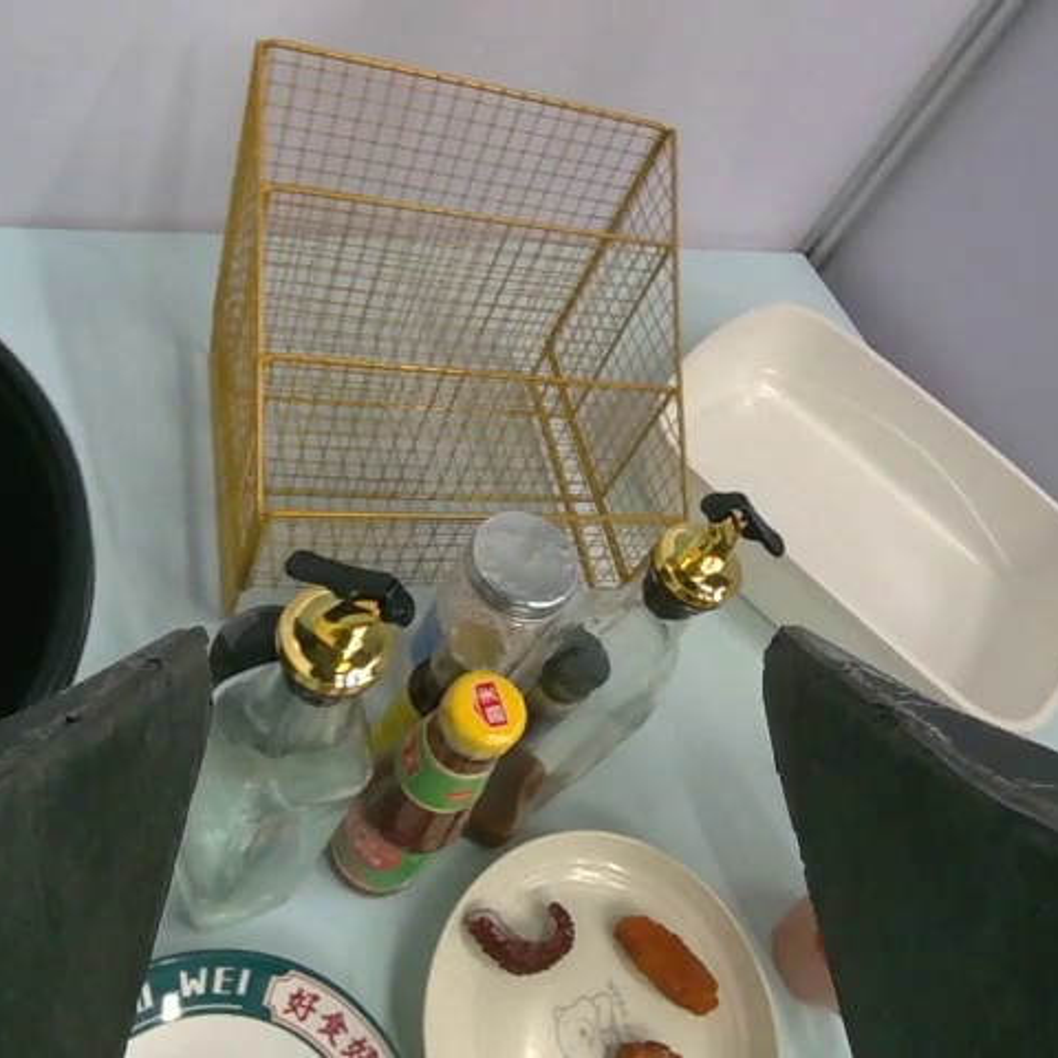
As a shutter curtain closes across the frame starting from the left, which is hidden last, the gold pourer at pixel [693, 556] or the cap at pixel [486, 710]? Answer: The gold pourer
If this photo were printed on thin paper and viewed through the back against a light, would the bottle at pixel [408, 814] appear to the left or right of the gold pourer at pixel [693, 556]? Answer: Right
